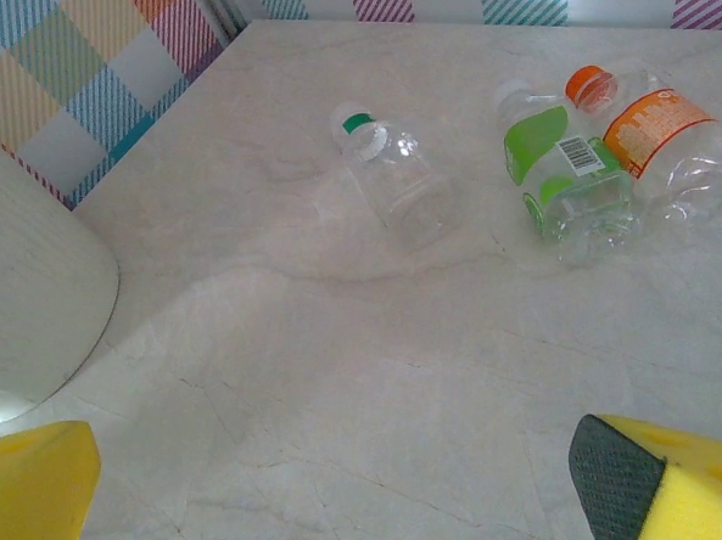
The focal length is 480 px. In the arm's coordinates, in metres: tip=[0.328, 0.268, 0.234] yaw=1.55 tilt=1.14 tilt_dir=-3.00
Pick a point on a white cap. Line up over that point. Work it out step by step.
White cap: pixel (350, 108)
Spot straight below the gripper: below the picture
Offset right in the picture ≈ -0.039 m
Offset up in the picture ≈ 0.353 m
Picture right, in the arm's axes = (cos(yaw), sin(yaw)) = (cos(1.55), sin(1.55)) = (0.021, 1.000)
Picture up, in the arm's axes = (-sin(yaw), cos(yaw)) = (-1.000, 0.021)
Move = offset right × picture right + offset up × picture up = -0.039 × (0.021, 1.000) + 0.353 × (-1.000, 0.021) = (-0.354, -0.032) m
Goal = tip + move = (0.328, 0.268) + (-0.354, -0.032) = (-0.026, 0.236) m
Distance to move = √((-0.354)² + (-0.032)²) = 0.355 m
Already lined up (within 0.02 m)? 0.355 ≥ 0.02, so no
